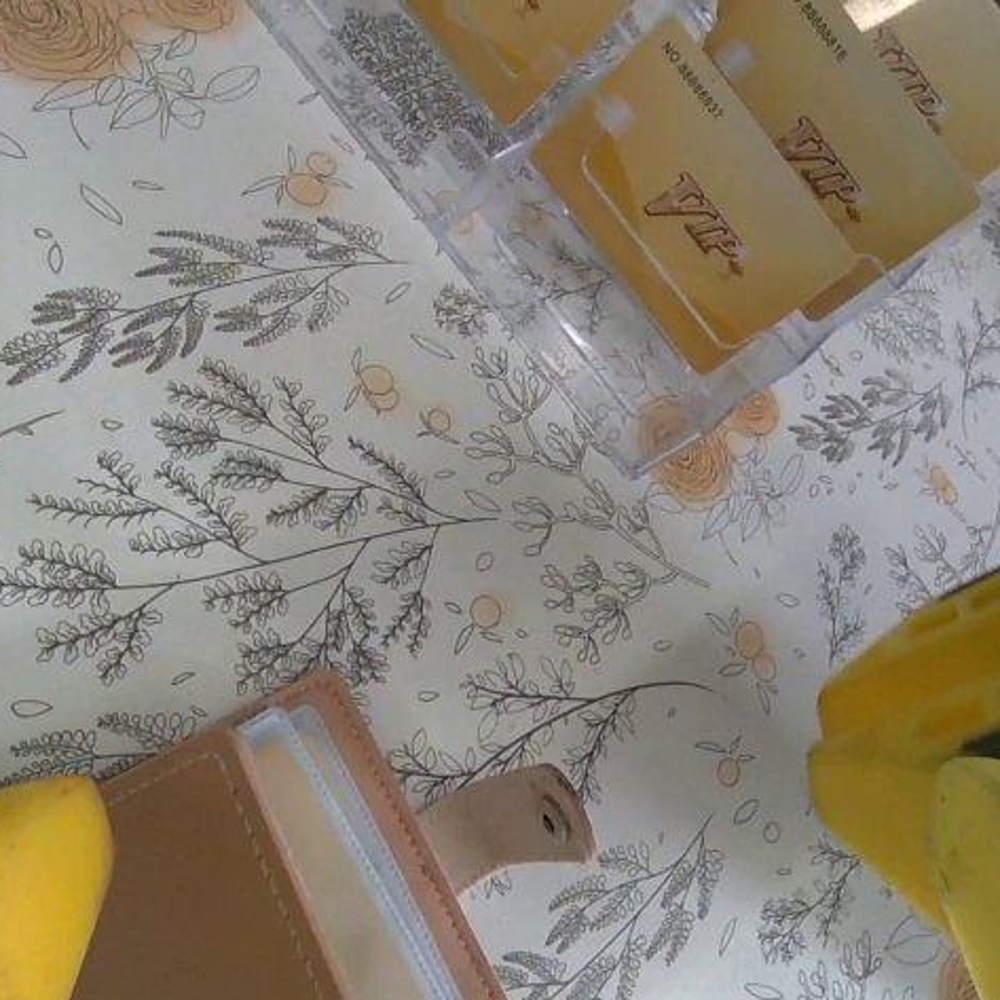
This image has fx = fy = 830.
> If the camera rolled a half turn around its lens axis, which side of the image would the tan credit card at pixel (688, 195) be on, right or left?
left
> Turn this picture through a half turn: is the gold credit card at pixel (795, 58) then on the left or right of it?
left
